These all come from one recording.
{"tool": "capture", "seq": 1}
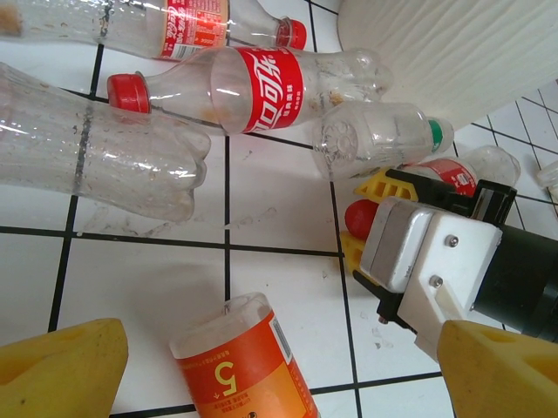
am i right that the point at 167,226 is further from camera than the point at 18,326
Yes
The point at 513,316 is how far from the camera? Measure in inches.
7.4
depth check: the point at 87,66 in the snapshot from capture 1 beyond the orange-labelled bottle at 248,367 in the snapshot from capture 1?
Yes
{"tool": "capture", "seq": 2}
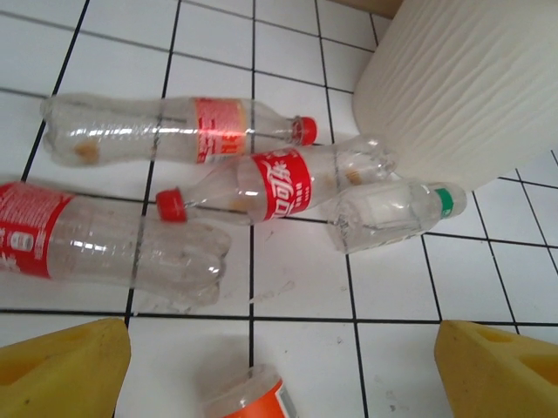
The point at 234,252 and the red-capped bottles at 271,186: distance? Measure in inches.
2.9
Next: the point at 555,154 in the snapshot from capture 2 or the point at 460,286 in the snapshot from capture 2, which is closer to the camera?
point at 460,286 in the snapshot from capture 2
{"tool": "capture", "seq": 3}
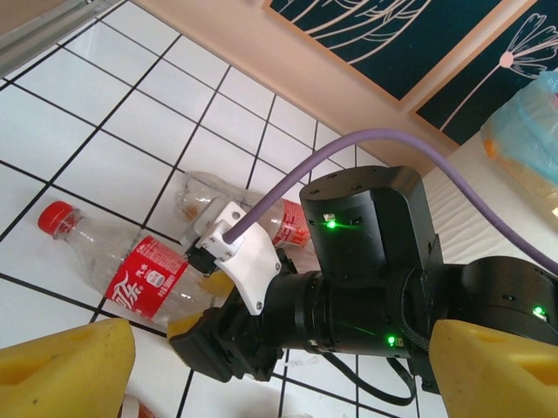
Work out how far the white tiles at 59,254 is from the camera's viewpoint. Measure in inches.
12.4
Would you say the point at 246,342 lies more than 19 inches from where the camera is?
No
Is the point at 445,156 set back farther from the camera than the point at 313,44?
Yes
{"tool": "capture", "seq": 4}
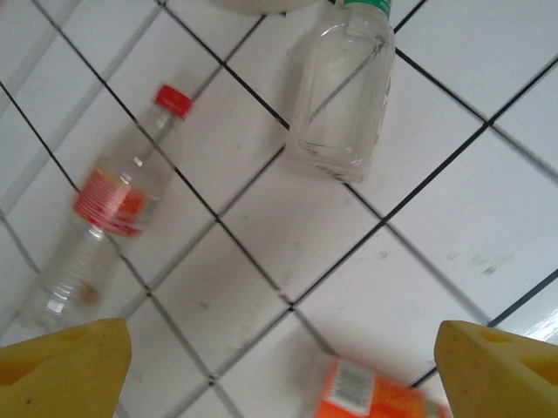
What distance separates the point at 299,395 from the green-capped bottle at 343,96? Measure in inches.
9.0
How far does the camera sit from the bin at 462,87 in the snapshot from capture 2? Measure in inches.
12.0
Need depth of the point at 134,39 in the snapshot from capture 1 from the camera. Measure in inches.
9.6
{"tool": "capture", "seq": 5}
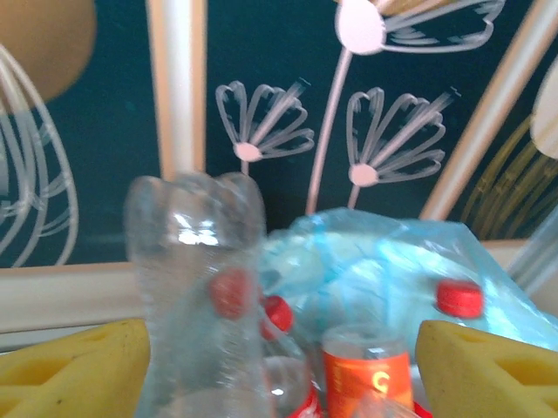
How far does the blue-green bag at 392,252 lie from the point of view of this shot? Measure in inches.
10.2
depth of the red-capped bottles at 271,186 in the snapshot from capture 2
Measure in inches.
11.5
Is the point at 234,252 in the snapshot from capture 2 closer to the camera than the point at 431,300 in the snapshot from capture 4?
No
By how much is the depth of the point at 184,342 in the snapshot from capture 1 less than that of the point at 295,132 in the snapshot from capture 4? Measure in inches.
2.2
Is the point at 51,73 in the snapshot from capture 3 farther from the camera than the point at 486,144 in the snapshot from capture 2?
Yes
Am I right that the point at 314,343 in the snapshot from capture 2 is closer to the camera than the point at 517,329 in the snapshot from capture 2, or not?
Yes
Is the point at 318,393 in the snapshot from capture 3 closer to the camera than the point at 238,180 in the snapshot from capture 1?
No
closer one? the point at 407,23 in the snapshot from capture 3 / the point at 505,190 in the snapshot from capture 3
point at 505,190 in the snapshot from capture 3
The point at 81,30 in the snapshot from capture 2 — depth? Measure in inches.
14.9
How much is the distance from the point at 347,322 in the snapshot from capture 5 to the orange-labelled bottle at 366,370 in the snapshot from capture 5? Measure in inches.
2.6
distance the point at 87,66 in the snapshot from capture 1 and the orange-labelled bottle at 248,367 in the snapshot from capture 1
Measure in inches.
9.1
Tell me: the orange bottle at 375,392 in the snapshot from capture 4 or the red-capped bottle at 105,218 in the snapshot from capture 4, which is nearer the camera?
orange bottle
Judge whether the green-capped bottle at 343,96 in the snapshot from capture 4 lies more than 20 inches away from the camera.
No
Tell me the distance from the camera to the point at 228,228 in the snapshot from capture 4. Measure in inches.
11.9
